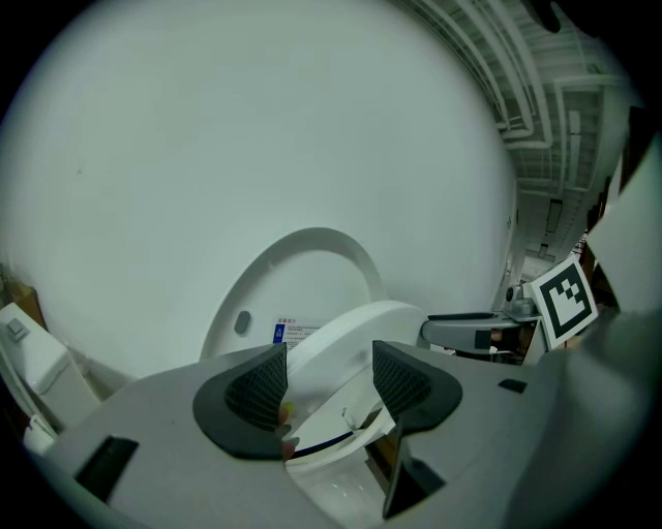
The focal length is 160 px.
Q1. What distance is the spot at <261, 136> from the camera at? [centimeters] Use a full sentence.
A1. The spot at <261, 136> sits 24.7cm from the camera.

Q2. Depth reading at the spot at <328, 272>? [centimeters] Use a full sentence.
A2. Looking through the camera, the spot at <328, 272> is about 31.4cm away.

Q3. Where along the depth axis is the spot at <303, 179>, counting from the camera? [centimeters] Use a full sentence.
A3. Relative to the camera, the spot at <303, 179> sits at a depth of 30.3cm.

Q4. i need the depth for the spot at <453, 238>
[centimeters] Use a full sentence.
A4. The depth of the spot at <453, 238> is 58.2cm.

